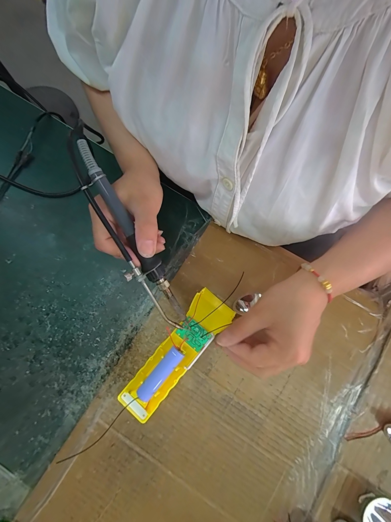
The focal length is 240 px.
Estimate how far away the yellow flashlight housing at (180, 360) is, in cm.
27.5
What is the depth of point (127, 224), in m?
0.222
